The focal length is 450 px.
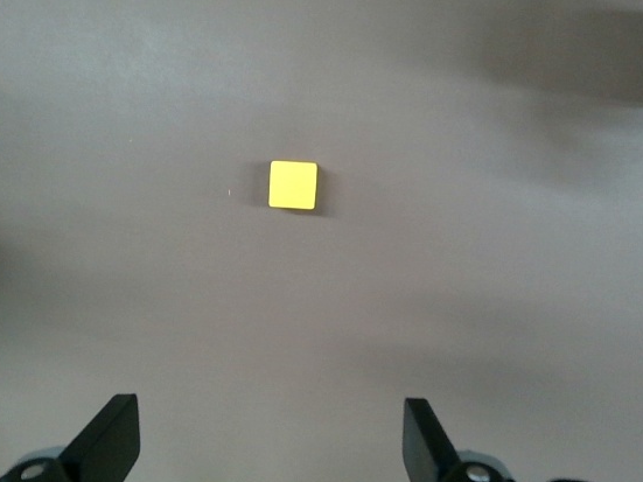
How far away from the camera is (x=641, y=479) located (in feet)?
1.970

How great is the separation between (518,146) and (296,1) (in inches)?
11.72

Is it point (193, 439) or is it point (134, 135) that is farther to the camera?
point (193, 439)

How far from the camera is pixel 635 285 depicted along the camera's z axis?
554 mm

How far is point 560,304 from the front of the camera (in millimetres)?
558

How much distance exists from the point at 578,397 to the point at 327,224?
389 mm

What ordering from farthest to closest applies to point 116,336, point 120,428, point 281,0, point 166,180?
point 116,336
point 166,180
point 281,0
point 120,428

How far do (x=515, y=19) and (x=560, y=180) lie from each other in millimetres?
187

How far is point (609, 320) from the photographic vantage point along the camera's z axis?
22.11 inches

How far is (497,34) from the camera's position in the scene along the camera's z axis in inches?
19.76

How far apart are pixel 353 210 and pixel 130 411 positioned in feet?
1.370

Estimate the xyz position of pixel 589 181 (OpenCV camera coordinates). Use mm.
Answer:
(311, -69, 531)

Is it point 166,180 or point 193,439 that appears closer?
point 166,180

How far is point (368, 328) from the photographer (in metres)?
0.564

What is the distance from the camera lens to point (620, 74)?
510mm

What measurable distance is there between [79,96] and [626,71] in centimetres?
61.8

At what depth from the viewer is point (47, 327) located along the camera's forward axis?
0.565 m

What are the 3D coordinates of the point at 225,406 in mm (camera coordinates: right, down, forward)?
(-126, 217, 584)

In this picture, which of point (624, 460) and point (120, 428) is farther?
point (624, 460)

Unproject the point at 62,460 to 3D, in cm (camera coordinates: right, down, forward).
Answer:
(-6.7, 5.7, 11.2)

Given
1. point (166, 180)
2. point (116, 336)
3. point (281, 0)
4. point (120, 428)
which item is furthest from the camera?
point (116, 336)

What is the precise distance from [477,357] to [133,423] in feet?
1.649

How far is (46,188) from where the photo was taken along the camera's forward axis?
1.747 feet
